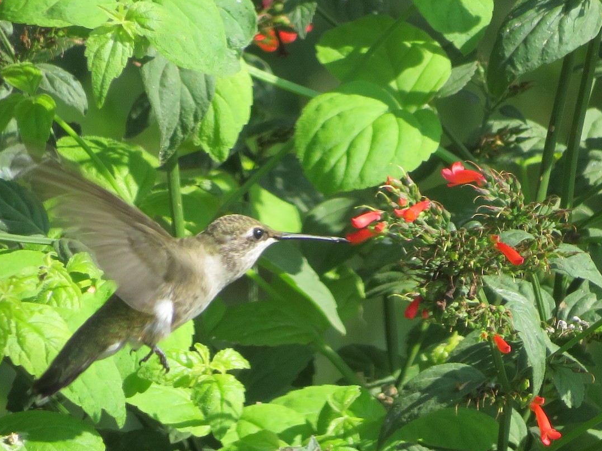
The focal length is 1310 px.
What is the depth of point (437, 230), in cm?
30.5
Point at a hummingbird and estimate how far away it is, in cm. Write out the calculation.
Position in the image: (143, 270)
Endpoints: (33, 384), (342, 238)
Apparent size = sqrt((342 - 33)^2 + (384 - 238)^2) = 342 px
True size ≈ 8.5 cm
Depth = focal length * true size / apparent size = 1310 * 8.5 / 342 = 32.6 cm
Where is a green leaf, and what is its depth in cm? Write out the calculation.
Position in the image: (361, 137)
Endpoints: (295, 144), (440, 130)
Apparent size = sqrt((440 - 295)^2 + (144 - 130)^2) = 146 px
True size ≈ 3.9 cm
Depth = focal length * true size / apparent size = 1310 * 3.9 / 146 = 35.0 cm
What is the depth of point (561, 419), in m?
0.366
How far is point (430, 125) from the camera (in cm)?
34.9
